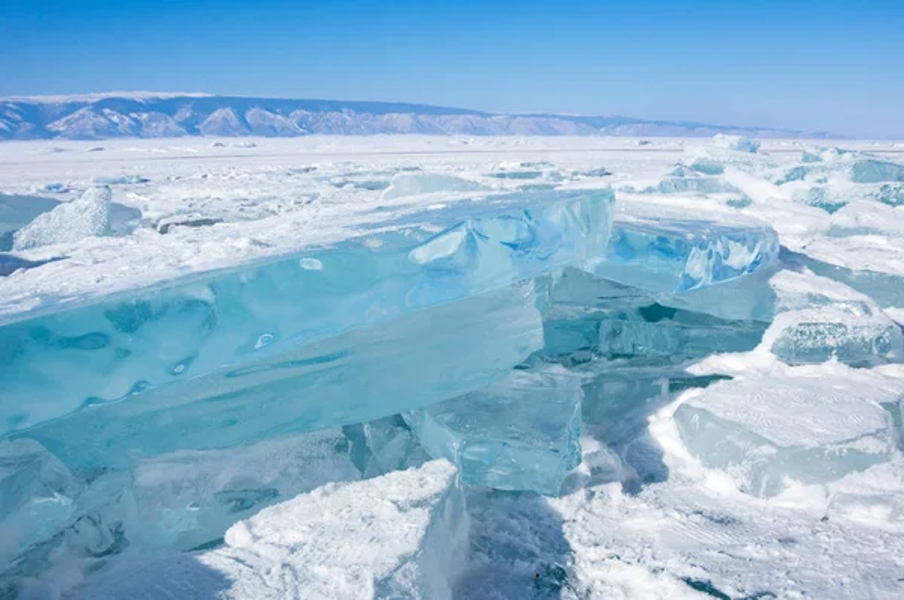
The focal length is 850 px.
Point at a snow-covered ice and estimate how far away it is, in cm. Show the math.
Position in the image: (68, 222)
Edge pixels: (12, 244), (109, 204)
Apparent size = √((109 - 12)² + (244 - 204)²) = 105 px
Actual size ≈ 56.1 cm
Depth = focal length · actual size / apparent size = 850 · 56.1 / 105 = 454.1 cm
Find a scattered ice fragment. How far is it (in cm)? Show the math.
Position in the image: (790, 428)
Edge pixels: (681, 434), (889, 422)
Apparent size = √((889 - 681)² + (434 - 422)²) = 208 px
Actual size ≈ 58.0 cm
Depth = focal length · actual size / apparent size = 850 · 58.0 / 208 = 237.0 cm
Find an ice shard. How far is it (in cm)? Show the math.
Position in the image: (271, 382)
Edge pixels: (9, 422), (538, 341)
Apparent size = √((538 - 9)² + (422 - 341)²) = 535 px
Actual size ≈ 150.7 cm
Depth = focal length · actual size / apparent size = 850 · 150.7 / 535 = 239.4 cm
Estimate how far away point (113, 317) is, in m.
1.99
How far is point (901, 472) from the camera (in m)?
2.24
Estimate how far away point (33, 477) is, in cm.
204.8
